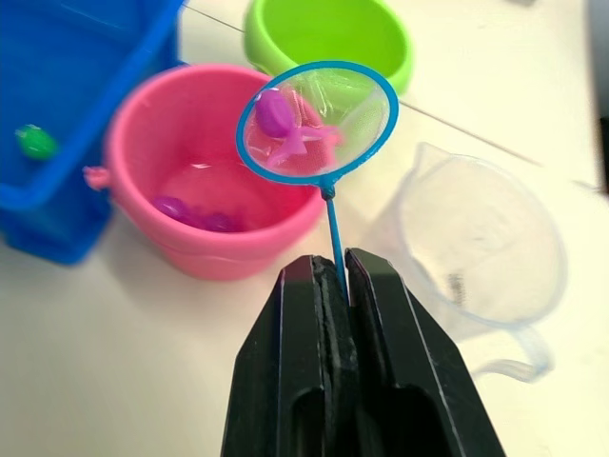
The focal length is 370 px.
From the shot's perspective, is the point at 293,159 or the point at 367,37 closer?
the point at 293,159

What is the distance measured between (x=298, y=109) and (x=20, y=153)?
0.631ft

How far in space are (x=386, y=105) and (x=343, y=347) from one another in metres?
0.12

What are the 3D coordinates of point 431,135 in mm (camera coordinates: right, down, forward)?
(117, -83, 343)

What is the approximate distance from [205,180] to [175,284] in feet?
0.23

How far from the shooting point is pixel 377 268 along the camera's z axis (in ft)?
0.25

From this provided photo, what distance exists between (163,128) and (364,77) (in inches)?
4.53

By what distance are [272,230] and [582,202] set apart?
12.91 inches

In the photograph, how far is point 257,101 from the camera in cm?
16.5

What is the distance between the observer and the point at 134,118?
183 millimetres

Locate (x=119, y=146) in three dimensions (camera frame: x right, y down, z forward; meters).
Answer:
(-0.086, -0.037, 0.172)

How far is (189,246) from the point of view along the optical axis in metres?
0.17

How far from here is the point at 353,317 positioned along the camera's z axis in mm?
74

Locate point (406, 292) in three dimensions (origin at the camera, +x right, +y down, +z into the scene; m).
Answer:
(0.019, 0.012, 0.069)

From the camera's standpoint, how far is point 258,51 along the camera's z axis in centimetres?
23.2

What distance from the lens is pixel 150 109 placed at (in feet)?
0.63

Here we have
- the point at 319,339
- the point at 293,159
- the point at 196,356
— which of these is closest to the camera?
the point at 319,339

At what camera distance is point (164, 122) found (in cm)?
20.5

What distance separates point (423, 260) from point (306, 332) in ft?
0.70

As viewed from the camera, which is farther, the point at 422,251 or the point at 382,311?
the point at 422,251

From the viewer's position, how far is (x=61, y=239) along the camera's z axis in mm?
203

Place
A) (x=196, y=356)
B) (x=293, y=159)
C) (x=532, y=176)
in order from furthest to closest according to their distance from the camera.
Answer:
(x=532, y=176)
(x=196, y=356)
(x=293, y=159)
